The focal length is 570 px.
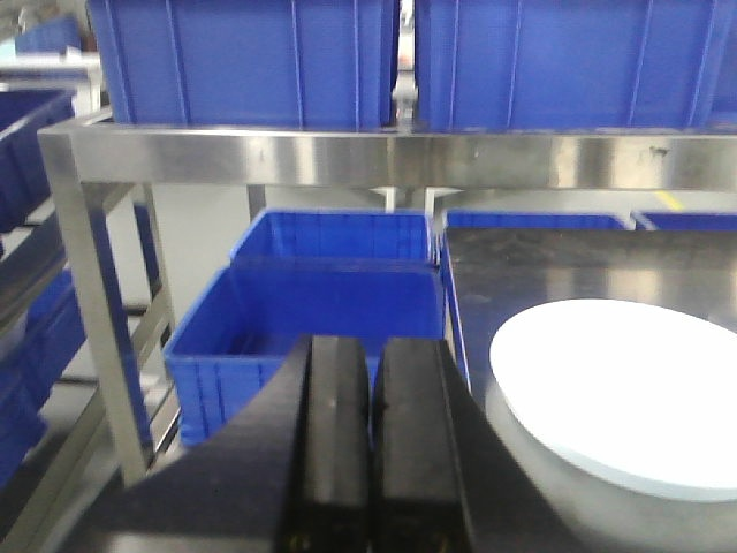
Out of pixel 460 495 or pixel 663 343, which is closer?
pixel 460 495

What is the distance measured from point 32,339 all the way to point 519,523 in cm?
136.1

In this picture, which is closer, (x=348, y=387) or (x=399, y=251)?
(x=348, y=387)

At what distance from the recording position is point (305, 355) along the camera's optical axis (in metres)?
0.11

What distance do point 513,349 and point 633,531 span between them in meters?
0.13

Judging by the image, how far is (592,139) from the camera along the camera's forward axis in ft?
1.95

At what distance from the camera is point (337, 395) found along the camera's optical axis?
96 millimetres

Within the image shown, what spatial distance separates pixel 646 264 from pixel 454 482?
540mm

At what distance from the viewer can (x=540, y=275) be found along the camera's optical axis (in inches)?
20.67

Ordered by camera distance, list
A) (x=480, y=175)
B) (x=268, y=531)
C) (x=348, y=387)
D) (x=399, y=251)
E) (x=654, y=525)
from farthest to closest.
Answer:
(x=399, y=251), (x=480, y=175), (x=654, y=525), (x=348, y=387), (x=268, y=531)

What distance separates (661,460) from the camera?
0.997ft

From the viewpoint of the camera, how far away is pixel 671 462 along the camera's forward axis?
11.87 inches

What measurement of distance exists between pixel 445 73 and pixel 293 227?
771mm

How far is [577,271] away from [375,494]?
49.7 centimetres

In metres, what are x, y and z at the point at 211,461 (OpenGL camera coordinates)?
(-0.018, -0.026, -0.072)

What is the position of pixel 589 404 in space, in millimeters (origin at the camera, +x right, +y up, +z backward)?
(140, -93, -349)

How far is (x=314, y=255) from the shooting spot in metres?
1.38

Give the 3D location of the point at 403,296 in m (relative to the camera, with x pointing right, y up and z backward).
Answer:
(0.088, -0.086, -1.088)

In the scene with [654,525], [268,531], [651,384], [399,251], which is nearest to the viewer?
[268,531]

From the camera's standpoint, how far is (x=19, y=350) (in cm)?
116.8

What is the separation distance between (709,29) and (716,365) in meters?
0.41

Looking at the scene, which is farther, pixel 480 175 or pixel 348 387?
pixel 480 175

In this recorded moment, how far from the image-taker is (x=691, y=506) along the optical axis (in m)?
0.29
